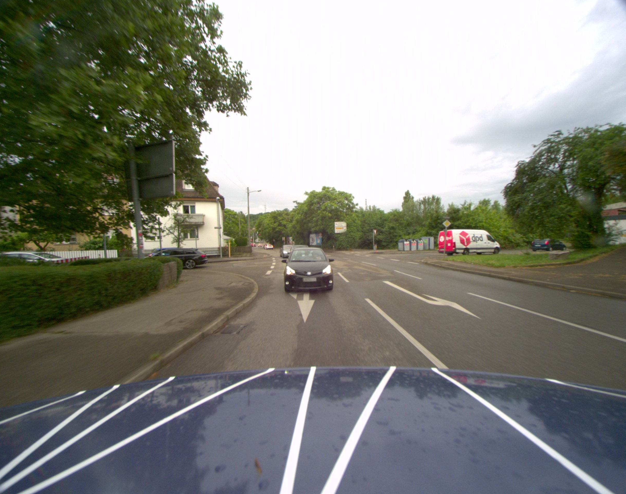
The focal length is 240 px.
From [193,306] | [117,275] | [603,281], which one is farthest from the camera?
[603,281]

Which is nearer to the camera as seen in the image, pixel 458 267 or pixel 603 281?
pixel 603 281

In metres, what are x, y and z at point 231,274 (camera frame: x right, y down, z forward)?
(-4.84, 1.63, 13.99)

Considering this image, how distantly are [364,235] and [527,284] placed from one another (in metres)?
37.0

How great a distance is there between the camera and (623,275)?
339 inches

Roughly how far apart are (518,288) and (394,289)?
177 inches

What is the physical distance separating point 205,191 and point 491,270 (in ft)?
46.9

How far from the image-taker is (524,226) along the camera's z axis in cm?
1466

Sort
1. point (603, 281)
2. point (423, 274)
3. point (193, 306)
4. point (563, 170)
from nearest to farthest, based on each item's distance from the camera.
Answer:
point (193, 306) < point (603, 281) < point (423, 274) < point (563, 170)

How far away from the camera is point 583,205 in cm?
1337

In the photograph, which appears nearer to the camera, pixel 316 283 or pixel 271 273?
pixel 316 283

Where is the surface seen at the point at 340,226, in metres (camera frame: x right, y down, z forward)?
(4.60, -3.42, 38.81)

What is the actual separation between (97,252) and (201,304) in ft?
72.1

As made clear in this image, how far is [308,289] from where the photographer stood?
738 cm

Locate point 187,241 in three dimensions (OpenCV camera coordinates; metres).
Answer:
(-14.30, -0.60, 26.91)

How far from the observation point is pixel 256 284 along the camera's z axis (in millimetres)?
10462

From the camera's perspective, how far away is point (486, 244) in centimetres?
2340

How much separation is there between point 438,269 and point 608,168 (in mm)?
8590

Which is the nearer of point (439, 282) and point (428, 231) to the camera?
point (439, 282)

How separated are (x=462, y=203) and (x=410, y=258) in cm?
2871

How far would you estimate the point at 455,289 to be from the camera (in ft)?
27.8

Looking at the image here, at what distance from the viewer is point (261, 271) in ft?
48.6

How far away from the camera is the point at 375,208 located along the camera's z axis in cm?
5510
